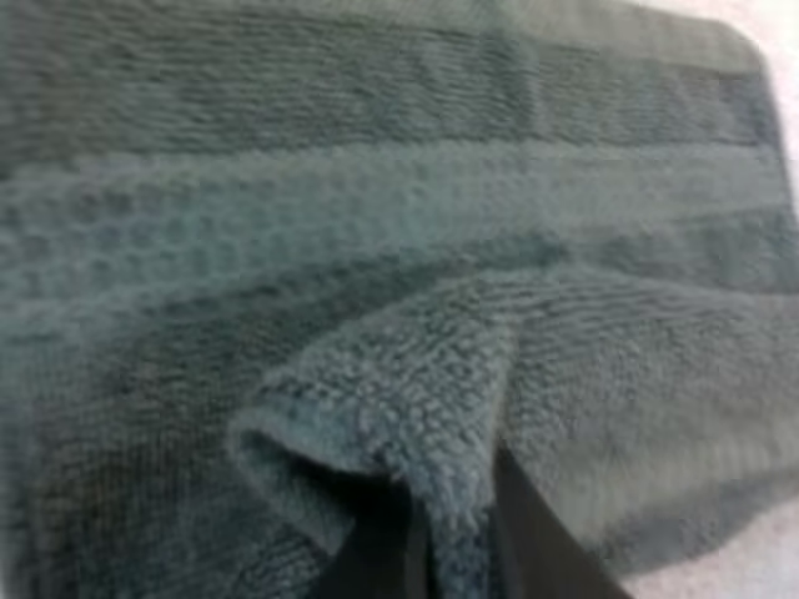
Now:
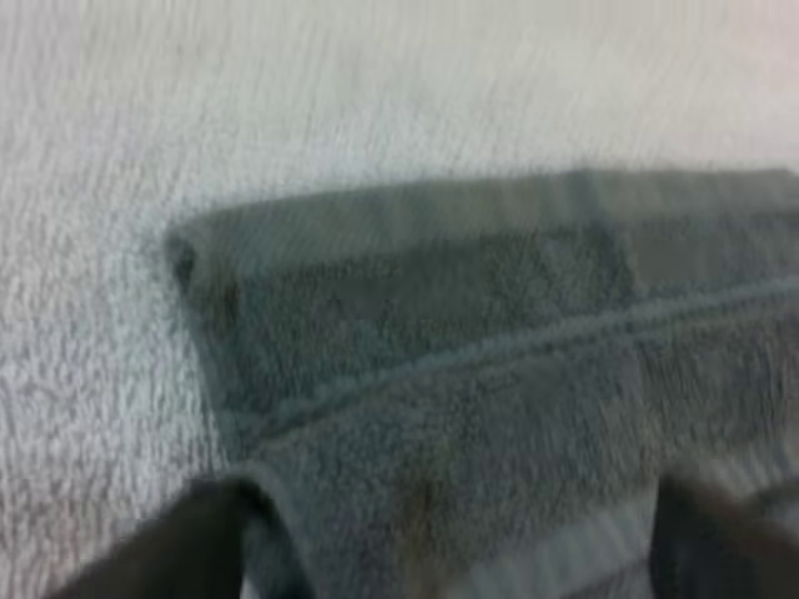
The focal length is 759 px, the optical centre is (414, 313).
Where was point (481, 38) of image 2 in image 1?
out of view
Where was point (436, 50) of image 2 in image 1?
out of view
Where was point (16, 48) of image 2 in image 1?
out of view
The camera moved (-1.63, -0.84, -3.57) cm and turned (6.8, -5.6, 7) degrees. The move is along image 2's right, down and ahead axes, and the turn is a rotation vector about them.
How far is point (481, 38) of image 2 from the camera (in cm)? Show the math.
In image 1: out of view, so can't triangulate
Depth by eye ≈ 22.1 cm
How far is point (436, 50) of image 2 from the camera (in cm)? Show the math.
In image 1: out of view, so can't triangulate
Depth by eye ≈ 20.9 cm
